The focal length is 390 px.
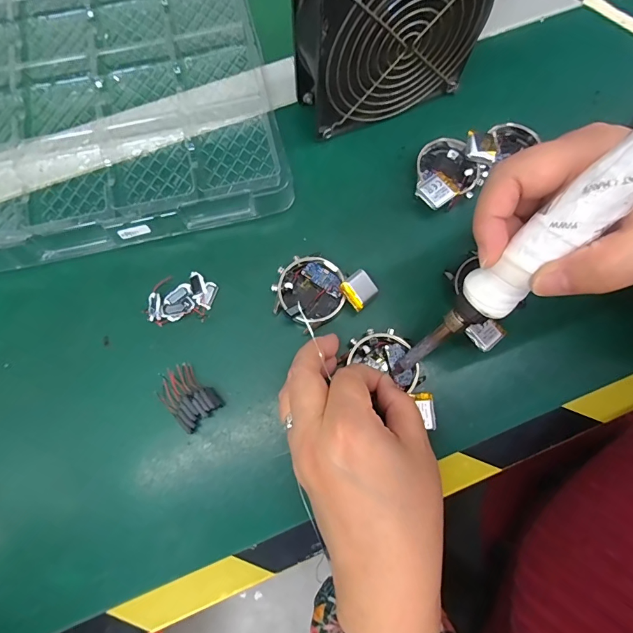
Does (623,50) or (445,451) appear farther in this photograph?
(623,50)

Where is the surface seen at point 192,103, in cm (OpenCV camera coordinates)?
(-9.6, -16.4, 31.2)

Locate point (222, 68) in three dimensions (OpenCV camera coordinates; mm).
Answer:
(-75, -196, 320)

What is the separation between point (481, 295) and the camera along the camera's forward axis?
0.19 metres

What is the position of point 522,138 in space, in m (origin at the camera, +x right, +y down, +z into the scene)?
(0.157, -0.135, 0.305)

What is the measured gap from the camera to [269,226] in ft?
0.93

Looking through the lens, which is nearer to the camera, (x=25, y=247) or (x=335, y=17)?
(x=335, y=17)

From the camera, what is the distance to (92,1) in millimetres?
346

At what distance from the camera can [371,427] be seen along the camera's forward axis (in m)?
0.19

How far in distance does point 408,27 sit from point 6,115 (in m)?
0.30

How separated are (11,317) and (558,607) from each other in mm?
373

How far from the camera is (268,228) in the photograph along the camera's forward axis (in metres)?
0.28

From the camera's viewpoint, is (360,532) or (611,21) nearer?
(360,532)

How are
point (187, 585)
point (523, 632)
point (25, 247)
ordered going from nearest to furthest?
point (523, 632) < point (187, 585) < point (25, 247)

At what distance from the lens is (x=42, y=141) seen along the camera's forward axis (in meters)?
0.30

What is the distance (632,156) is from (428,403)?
15.7 centimetres

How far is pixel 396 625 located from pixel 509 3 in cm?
44.6

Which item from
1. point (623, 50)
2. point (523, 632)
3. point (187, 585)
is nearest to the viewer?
point (523, 632)

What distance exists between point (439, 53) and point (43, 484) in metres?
0.38

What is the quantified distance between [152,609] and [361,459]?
0.16 m

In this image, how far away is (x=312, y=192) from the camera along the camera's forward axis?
29.4 centimetres

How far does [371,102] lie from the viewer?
286 millimetres

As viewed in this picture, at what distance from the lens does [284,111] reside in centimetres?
31.3
